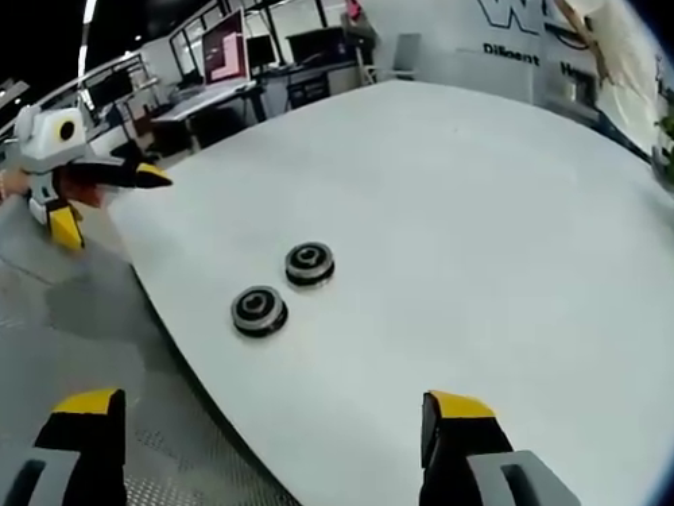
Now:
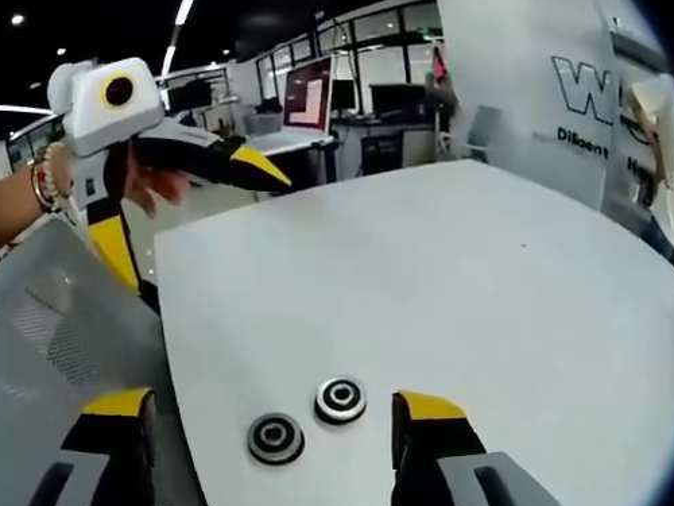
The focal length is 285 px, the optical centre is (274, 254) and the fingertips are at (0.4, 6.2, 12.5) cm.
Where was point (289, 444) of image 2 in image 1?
[270, 309]
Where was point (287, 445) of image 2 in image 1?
[269, 311]
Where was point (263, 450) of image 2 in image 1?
[247, 320]
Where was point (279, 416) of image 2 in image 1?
[257, 288]
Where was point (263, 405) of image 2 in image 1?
[238, 287]
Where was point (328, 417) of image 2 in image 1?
[299, 279]
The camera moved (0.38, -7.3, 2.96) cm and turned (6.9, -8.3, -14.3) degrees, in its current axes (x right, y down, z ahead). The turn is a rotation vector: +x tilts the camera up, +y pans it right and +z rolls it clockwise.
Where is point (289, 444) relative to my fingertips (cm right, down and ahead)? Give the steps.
Same point in image 1: (270, 309)
Lens distortion: too large to triangulate
Depth by eye ≈ 17.7 cm
Right of the camera ≈ 1.1 cm
Down from the camera ≈ 14.0 cm
From the fingertips = (right, down, depth) - fingertips = (1.1, 14.0, 17.7) - (0.4, 6.2, 12.5) = (0.7, 7.8, 5.2) cm
Between the fingers? no
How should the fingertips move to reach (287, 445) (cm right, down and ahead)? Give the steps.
Same point in image 1: (269, 311)
Lens distortion: too large to triangulate
Depth by eye ≈ 17.6 cm
Right of the camera ≈ 1.0 cm
Down from the camera ≈ 14.1 cm
From the fingertips = (right, down, depth) - fingertips = (1.0, 14.1, 17.6) - (0.4, 6.2, 12.5) = (0.6, 7.9, 5.1) cm
Between the fingers? no
